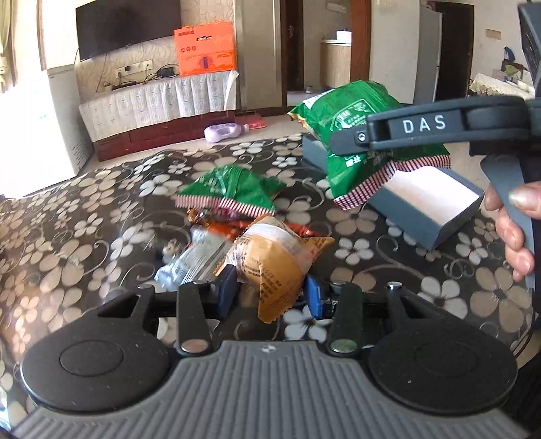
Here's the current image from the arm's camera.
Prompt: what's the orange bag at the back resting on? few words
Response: on a white cloth-covered surface

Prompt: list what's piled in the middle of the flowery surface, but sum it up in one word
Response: Wrappers

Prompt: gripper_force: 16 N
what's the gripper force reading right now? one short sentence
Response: The gripper force reads 16 N.

Prompt: Which has the lower depth value, the spot at (x=303, y=226) or the spot at (x=170, y=172)?
Response: spot at (x=303, y=226)

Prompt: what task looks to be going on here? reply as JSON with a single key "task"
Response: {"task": "picking up crumpled wrappers"}

Prompt: Tell me the distance from the viewpoint to the spot at (x=475, y=189). Report lengths in inches.
Response: 12.0

Prompt: the table @ (x=68, y=236) vs the orange packet @ (x=272, y=258), which is further away
Response: table

Prompt: Which is further into the scene, the spot at (x=468, y=295) or the spot at (x=397, y=66)?
Response: spot at (x=397, y=66)

